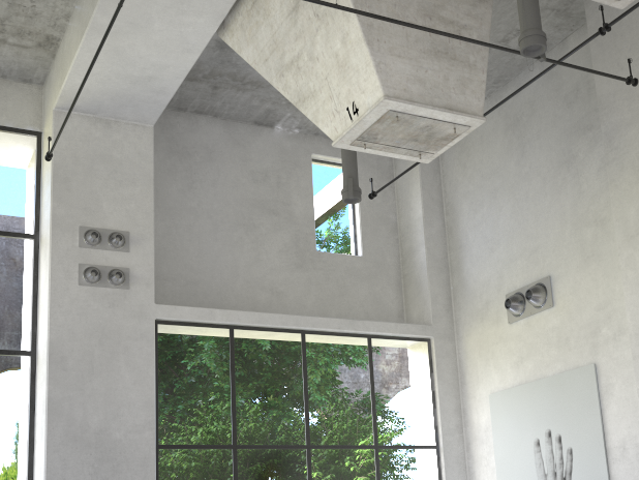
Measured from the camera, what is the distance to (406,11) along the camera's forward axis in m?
9.32

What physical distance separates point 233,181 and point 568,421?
6437 mm

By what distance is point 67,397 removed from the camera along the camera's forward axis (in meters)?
11.7

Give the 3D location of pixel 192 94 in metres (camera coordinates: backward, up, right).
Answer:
(-14.30, 2.20, -1.93)

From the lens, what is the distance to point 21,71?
13.5 metres

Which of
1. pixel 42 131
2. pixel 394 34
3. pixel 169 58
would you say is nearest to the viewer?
pixel 394 34

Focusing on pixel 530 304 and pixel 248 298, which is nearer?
pixel 530 304

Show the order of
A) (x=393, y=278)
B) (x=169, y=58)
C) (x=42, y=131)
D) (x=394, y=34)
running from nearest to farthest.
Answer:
(x=394, y=34)
(x=169, y=58)
(x=42, y=131)
(x=393, y=278)

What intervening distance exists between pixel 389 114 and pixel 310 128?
21.4ft

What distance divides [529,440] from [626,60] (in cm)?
532

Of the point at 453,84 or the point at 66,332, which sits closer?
the point at 453,84

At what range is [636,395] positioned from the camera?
11045mm

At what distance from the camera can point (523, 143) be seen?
13741 mm

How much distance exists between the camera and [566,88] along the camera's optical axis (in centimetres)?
1301

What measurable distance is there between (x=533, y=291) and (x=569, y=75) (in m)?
3.10

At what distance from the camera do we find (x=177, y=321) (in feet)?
42.0

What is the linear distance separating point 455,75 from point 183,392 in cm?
2440

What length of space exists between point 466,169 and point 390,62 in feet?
20.7

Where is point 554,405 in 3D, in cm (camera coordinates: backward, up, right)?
(-1233, -228, 327)

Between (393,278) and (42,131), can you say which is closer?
(42,131)

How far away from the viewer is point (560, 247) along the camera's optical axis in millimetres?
12677

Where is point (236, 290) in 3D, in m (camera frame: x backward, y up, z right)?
(-14.16, -0.79, -1.29)

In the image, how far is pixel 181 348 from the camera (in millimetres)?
32741
